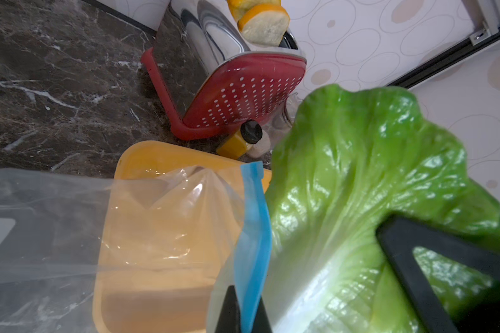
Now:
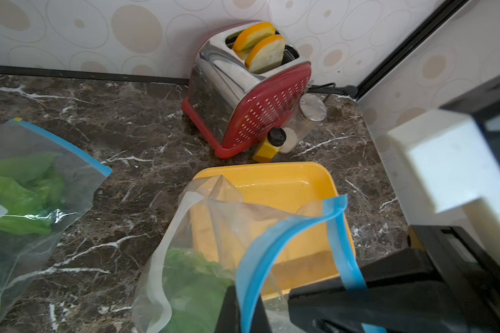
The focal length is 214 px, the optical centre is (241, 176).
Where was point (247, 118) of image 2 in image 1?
[223, 93]
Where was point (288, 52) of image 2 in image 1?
[286, 41]
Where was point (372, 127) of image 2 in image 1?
hidden
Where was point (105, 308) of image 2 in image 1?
out of view
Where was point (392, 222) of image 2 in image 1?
hidden
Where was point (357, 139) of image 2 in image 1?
hidden
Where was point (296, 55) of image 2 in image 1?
[294, 47]
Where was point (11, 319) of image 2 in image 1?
out of view
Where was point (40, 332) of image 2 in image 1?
out of view
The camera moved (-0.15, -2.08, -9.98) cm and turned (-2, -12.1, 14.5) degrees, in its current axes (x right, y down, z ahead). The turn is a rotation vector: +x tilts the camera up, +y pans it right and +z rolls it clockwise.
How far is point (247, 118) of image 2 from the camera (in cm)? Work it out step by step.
In image 1: (223, 93)
Lens distortion: small, but non-square pixels can throw off triangulation
Estimated depth ≈ 42.7 cm
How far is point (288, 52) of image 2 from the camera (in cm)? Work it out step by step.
In image 1: (286, 41)
Lens distortion: small, but non-square pixels can throw off triangulation
Estimated depth ≈ 47.5 cm
